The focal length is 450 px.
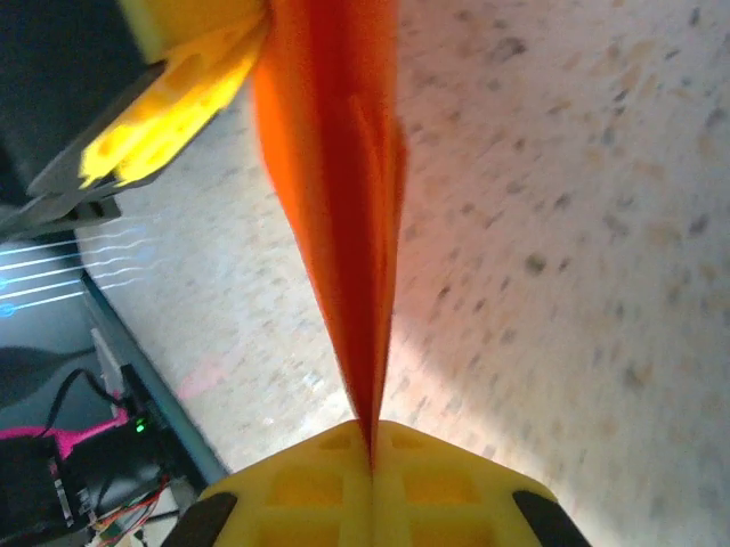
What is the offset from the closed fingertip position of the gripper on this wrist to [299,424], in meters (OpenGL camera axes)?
(-0.028, -0.022, -0.081)

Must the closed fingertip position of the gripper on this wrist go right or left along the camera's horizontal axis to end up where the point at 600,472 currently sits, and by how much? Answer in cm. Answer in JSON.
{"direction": "right", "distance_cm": 4.1}

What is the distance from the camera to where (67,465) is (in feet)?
1.118

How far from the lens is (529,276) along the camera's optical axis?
82mm

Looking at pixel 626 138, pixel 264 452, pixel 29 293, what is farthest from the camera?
pixel 29 293

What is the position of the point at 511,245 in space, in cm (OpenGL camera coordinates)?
(2.7, 0.6, -8.3)

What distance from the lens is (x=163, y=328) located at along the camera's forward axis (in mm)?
306

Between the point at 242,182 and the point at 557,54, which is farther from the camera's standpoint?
the point at 242,182

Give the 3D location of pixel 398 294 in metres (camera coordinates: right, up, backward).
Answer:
(0.008, -0.004, -0.110)

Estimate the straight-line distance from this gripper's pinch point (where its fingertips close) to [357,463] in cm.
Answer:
2.2

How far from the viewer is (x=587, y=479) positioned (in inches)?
3.26

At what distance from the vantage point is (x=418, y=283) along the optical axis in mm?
104

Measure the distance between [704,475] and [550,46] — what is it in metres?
0.070

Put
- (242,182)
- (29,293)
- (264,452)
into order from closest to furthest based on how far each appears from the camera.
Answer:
(242,182) → (264,452) → (29,293)

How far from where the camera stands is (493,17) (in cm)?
7.5

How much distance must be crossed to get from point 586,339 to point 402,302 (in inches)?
1.77

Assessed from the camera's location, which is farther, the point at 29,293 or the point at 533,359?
the point at 29,293

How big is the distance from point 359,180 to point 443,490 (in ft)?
0.200

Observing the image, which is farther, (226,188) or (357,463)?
(226,188)

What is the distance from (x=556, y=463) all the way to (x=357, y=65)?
8.9 centimetres

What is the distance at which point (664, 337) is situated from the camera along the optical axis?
0.067 metres

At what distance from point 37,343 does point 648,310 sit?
71.9 cm

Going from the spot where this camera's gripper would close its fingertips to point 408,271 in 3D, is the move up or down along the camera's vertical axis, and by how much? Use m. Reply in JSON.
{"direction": "up", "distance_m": 0.036}

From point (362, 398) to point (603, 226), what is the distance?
0.055 metres

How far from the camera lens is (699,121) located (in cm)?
5.7

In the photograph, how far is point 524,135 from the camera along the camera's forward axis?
7.6 cm

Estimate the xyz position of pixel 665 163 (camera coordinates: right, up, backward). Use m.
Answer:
(0.041, 0.016, -0.061)
